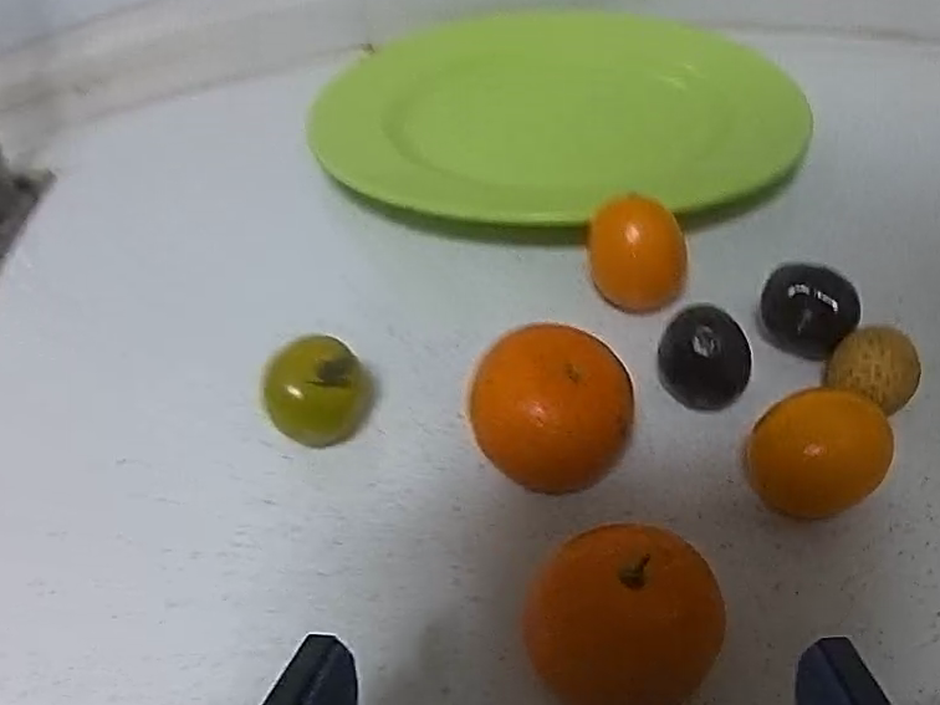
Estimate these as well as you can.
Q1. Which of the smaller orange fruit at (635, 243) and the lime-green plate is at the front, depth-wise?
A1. the smaller orange fruit

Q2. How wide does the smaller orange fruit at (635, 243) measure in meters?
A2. 0.029 m

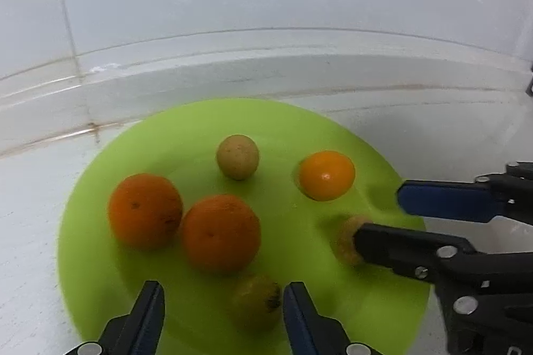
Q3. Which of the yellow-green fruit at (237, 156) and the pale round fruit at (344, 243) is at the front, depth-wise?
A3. the pale round fruit

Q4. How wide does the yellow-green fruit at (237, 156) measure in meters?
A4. 0.027 m

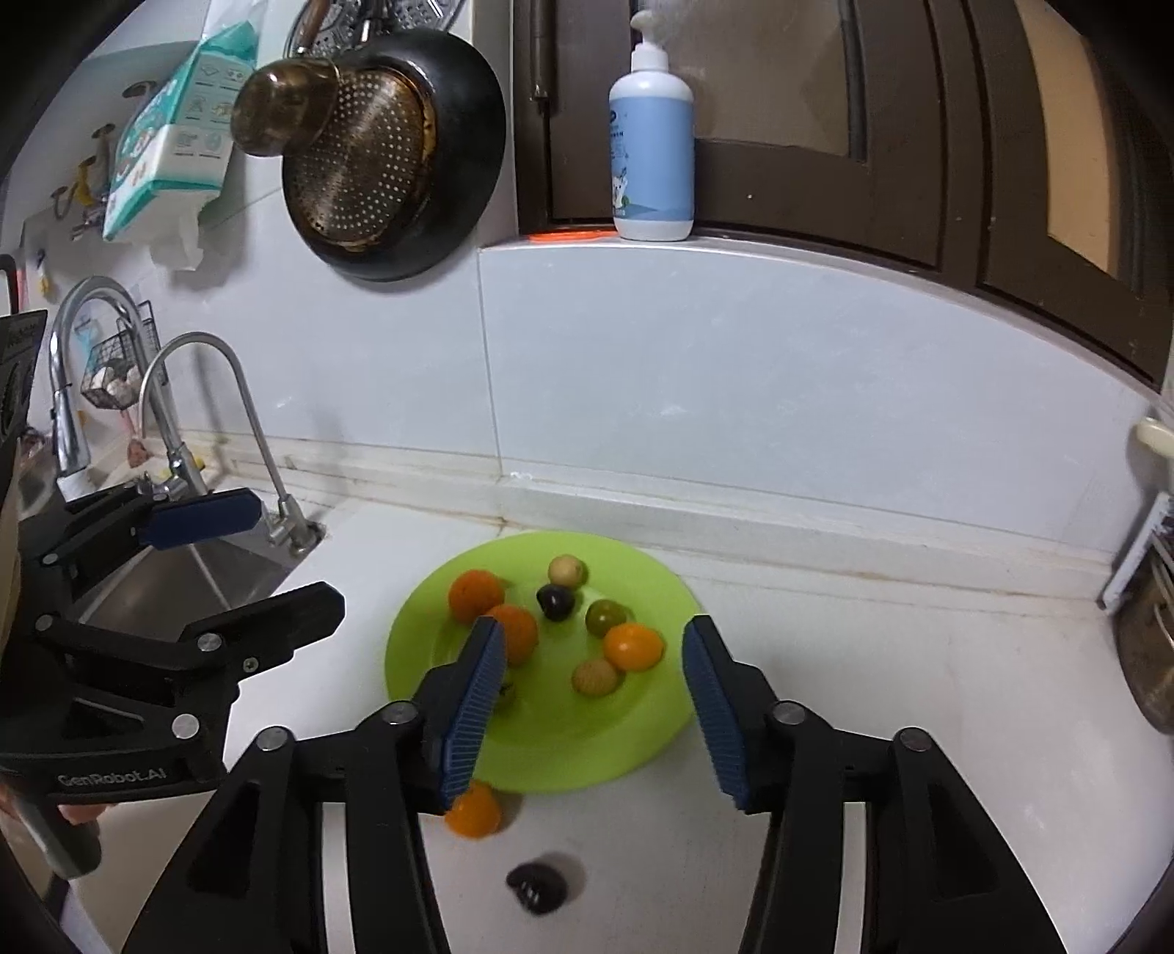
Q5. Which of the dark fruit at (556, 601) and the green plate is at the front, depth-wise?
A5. the green plate

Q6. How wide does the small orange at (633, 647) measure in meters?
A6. 0.038 m

